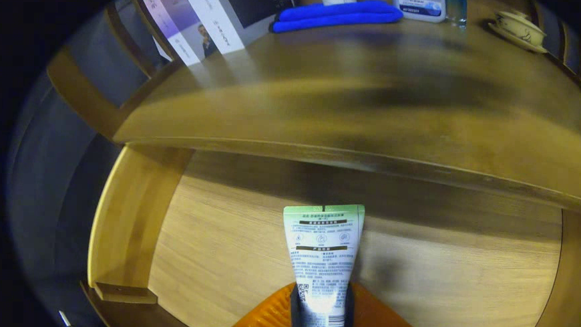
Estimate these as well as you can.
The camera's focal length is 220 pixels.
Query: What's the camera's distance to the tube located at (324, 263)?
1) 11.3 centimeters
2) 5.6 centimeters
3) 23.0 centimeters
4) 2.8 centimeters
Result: 1) 11.3 centimeters
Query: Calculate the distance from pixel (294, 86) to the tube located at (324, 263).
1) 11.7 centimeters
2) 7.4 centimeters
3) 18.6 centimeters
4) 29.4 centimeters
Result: 1) 11.7 centimeters
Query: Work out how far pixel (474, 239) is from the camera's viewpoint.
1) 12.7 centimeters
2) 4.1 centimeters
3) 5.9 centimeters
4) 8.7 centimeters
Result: 1) 12.7 centimeters
